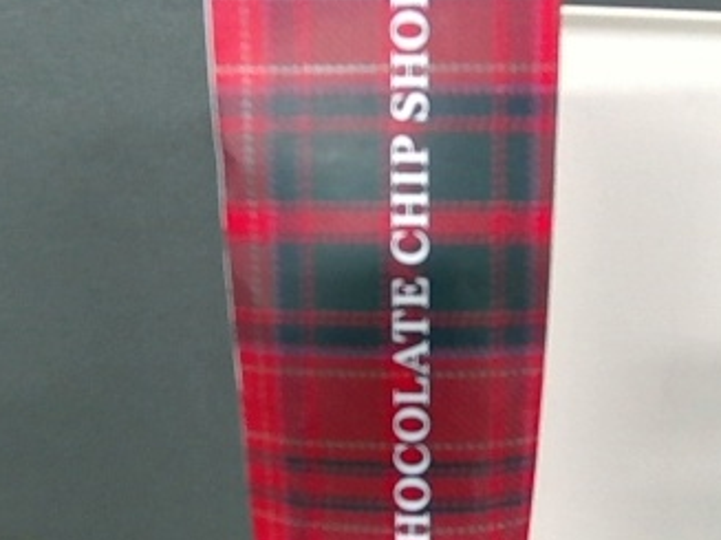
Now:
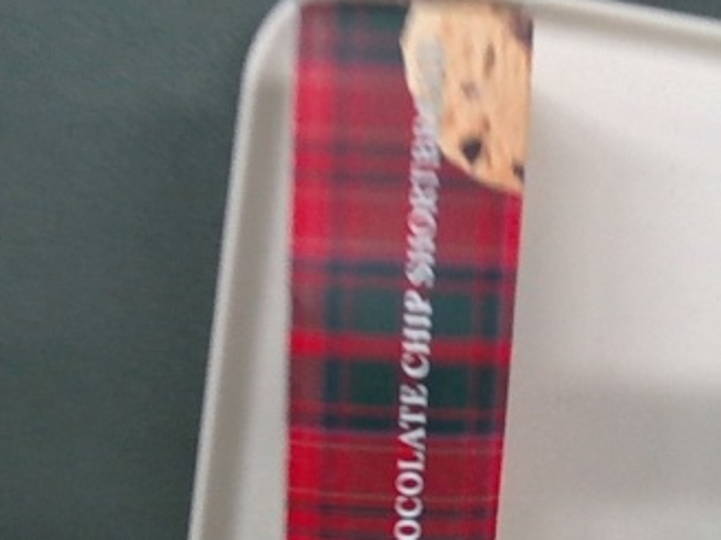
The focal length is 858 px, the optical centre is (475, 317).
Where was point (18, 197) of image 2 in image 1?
[146, 196]
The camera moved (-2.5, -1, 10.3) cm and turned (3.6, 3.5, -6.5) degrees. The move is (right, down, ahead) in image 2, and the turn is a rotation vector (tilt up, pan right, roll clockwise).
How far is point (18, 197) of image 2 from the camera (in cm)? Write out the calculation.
Match in image 1: (146, 196)
Lens distortion: small
Without the rotation = (146, 196) rotated by (-3.6, -3.5, 6.5) degrees = (101, 208)
Parallax in x = 101 - 18 = 83 px
Pixels from centre = 101 - 475 = -374 px
Depth = (focal length * move right - pixels from centre * move ahead) / parallax = (858 * (-2.5) - (-374) * 10.3) / 83 = (-2145 - (-3852.2)) / 83 = 1707.2 / 83 = 20.6 cm
